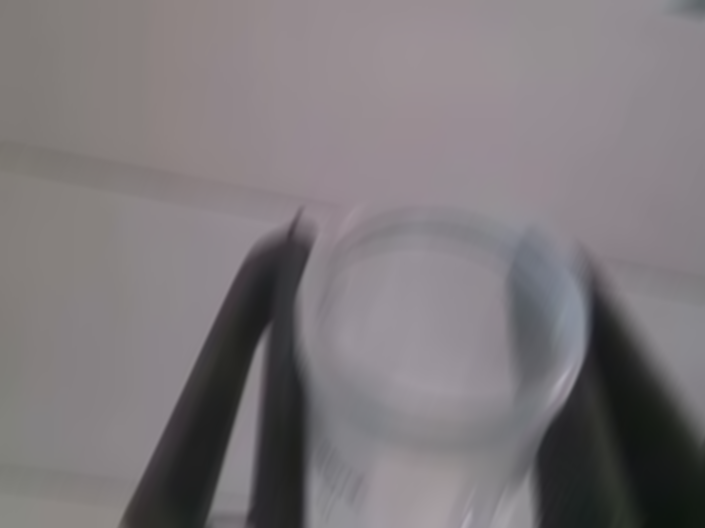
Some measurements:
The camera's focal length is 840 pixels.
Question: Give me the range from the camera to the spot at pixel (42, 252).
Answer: 1.040 metres.

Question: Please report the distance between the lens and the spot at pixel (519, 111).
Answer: 1.247 metres.

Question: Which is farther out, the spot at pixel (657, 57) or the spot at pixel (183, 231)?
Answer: The spot at pixel (657, 57).

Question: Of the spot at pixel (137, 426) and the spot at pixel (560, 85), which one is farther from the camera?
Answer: The spot at pixel (560, 85).

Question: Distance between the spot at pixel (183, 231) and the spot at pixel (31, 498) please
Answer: 0.378 metres.

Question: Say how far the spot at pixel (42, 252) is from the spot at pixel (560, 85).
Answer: 0.775 metres.

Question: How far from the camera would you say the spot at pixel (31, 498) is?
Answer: 0.933 metres.

